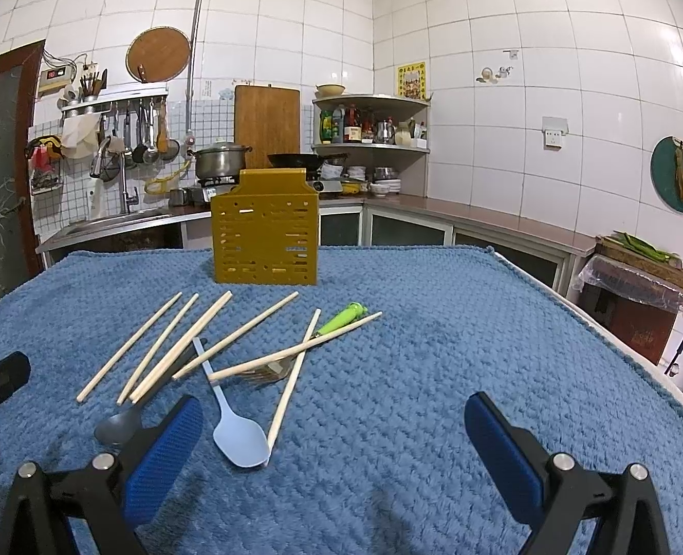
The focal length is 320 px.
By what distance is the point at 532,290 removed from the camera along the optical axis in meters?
0.478

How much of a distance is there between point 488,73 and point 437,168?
2.336ft

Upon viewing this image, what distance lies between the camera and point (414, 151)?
1941 millimetres

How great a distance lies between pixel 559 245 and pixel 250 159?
1.618 m

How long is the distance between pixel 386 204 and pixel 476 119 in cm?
80.6

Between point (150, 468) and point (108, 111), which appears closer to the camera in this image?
point (150, 468)

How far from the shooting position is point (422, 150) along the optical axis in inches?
71.97

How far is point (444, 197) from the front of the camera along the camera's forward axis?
1.858 meters

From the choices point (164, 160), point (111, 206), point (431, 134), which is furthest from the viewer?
point (431, 134)

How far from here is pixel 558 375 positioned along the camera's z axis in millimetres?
254

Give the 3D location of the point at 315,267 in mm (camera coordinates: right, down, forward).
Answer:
(-37, -14, 445)

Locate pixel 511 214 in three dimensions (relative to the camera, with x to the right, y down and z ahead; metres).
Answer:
(0.897, -0.346, 1.480)

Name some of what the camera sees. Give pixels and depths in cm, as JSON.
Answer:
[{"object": "blue textured towel", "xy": [460, 350], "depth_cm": 30.0}, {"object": "corner shelf", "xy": [372, 118], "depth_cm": 190.4}, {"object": "light blue spoon", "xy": [241, 440], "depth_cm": 17.6}, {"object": "green-handled fork", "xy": [344, 319], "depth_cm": 33.9}, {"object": "yellow slotted utensil holder", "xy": [265, 239], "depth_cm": 42.7}, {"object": "dark grey spoon", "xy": [118, 427], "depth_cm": 16.8}]

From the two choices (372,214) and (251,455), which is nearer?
(251,455)

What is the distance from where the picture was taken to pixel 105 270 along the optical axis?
49.0cm

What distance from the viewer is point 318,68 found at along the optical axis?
180.9 cm

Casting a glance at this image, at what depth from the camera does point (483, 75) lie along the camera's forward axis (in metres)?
1.421

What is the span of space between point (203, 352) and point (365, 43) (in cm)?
254.2
